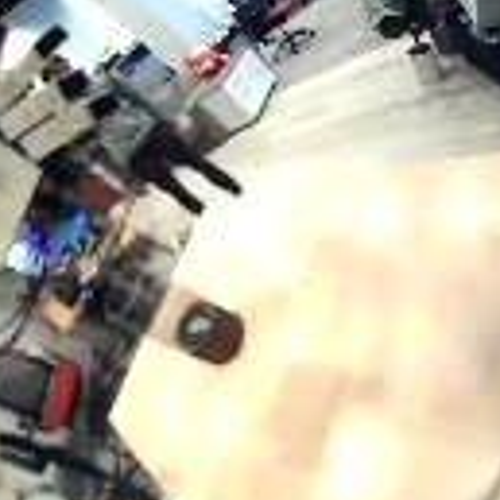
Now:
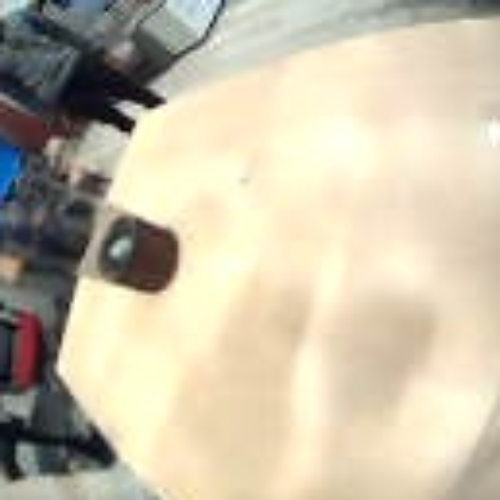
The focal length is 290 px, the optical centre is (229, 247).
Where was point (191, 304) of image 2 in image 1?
[249, 377]
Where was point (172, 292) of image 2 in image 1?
[234, 366]
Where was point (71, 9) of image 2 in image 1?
[135, 75]
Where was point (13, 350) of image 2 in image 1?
[48, 389]
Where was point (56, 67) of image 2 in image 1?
[132, 131]
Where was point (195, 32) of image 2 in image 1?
[249, 112]
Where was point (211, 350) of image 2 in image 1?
[266, 418]
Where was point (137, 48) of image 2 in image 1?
[196, 122]
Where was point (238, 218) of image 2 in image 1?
[296, 314]
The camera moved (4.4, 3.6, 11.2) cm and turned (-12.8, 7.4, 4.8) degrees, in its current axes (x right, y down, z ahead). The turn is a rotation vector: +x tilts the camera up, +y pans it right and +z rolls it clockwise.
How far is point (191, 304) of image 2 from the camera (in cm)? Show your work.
In image 1: (249, 377)
Lens distortion: too large to triangulate
Estimated depth ~ 41.4 cm
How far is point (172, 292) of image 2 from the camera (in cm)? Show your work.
In image 1: (234, 366)
Lens distortion: too large to triangulate
Estimated depth ~ 45.0 cm
